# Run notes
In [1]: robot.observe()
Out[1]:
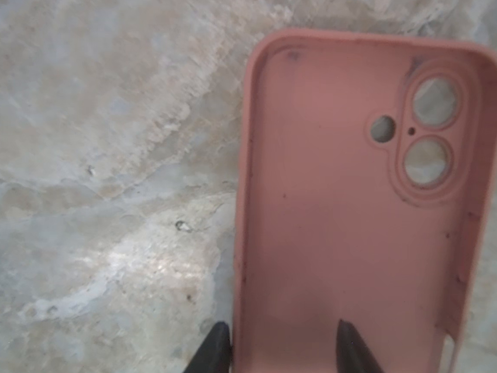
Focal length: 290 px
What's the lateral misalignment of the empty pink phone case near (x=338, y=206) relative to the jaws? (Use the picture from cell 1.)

1.9cm to the right, approximately.

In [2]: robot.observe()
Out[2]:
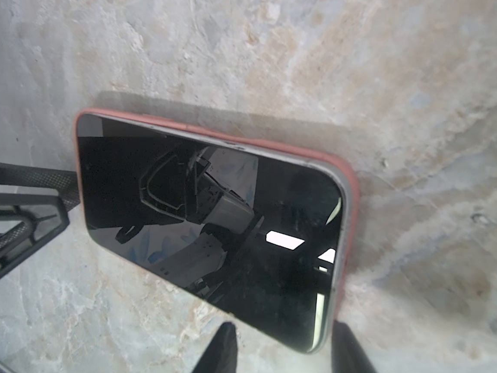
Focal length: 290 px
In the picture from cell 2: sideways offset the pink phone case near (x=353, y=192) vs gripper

Just about 2.6cm to the right.

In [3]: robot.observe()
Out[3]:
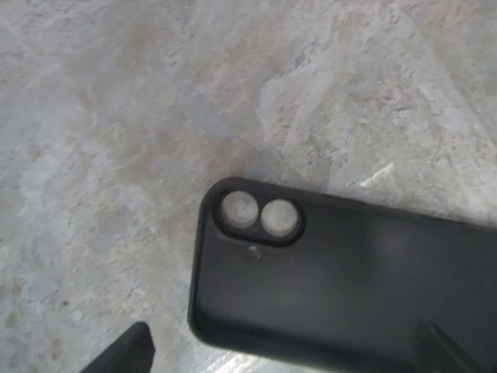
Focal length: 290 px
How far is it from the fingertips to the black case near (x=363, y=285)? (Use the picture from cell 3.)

It's 4.9cm.

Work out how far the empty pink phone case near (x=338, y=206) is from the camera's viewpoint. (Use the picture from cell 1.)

Estimated at 9.5cm.

